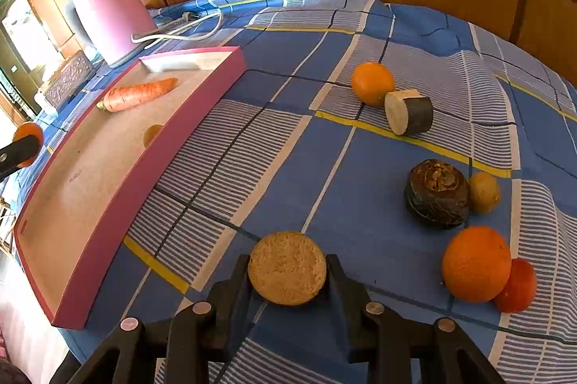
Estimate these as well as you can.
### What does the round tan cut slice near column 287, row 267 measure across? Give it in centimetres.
Approximately 3.5 centimetres.

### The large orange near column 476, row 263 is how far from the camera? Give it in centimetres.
8.3 centimetres, roughly.

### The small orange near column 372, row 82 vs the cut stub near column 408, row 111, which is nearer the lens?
Should be the cut stub.

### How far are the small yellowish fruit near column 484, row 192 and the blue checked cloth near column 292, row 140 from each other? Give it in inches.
Around 5.2 inches.

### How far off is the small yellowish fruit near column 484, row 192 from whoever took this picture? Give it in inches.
Somewhere near 4.2 inches.

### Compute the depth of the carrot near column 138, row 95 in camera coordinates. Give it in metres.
Somewhere near 0.226 metres.

